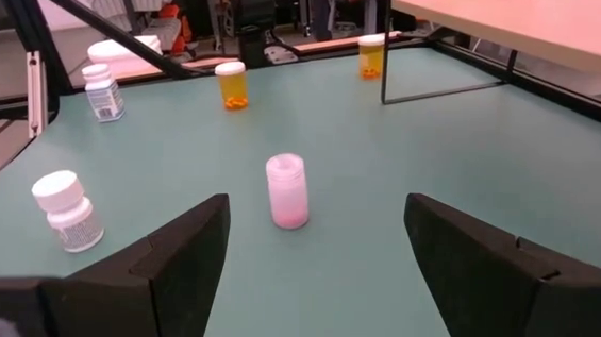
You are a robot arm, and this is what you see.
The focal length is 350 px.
Prompt: The small pink translucent bottle seen at (285, 171) is how far from the camera, in millimetres?
Response: ~278mm

Prompt: How far are you from the small white-labelled bottle seen at (63, 202)? Measure from the fingertips. Answer in millimetres.
Response: ~258mm

Prompt: what sideways move puts the gripper in line with the small pink translucent bottle seen at (285, 171), in millimetres?
Response: left 9mm

